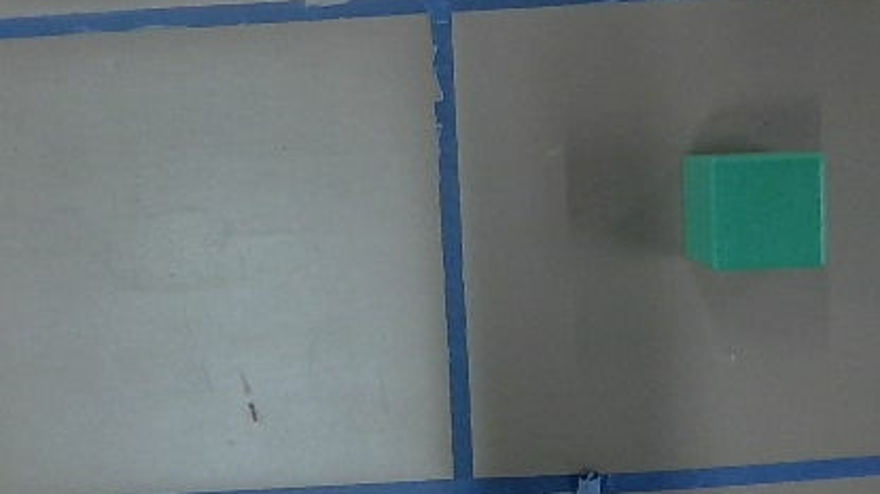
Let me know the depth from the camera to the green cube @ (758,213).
42.4 cm

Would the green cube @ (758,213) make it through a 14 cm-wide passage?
yes

